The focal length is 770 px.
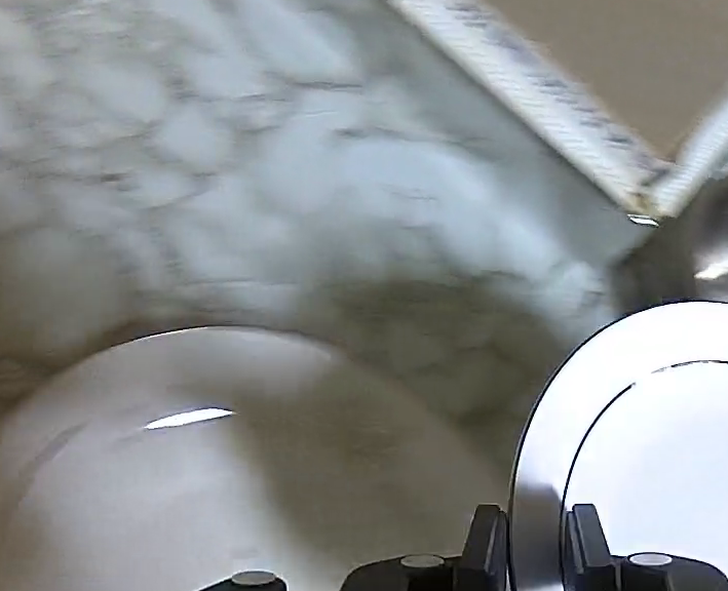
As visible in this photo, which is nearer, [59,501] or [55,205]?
[59,501]

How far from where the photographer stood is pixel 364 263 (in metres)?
0.35

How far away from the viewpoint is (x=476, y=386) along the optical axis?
1.113ft

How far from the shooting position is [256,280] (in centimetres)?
33.2

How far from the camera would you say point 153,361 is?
0.869 ft

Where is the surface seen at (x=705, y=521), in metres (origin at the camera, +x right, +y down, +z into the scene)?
(0.085, 0.058, 0.175)

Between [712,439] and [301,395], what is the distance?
15.0 cm

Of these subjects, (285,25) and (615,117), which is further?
(285,25)

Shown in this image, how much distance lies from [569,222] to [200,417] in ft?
0.70

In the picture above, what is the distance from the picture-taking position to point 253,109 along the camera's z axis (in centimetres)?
38.1

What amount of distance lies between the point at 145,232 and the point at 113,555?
14.1 centimetres

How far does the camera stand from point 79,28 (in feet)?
1.22

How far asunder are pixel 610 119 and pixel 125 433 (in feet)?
0.85

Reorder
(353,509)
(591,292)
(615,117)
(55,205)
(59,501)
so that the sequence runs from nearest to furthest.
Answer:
(59,501) → (353,509) → (55,205) → (615,117) → (591,292)

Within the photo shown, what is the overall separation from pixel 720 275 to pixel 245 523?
31.5cm

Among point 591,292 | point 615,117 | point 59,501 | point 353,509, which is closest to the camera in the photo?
point 59,501

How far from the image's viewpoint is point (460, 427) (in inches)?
12.81

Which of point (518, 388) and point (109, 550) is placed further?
point (518, 388)

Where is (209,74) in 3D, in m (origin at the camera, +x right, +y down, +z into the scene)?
(-0.083, -0.113, 0.384)

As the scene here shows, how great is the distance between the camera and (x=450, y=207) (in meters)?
0.39

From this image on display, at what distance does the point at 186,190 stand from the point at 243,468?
13.6cm

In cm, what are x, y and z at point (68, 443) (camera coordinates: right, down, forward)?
(-10.2, 4.8, 24.5)

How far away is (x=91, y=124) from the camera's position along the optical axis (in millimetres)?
345
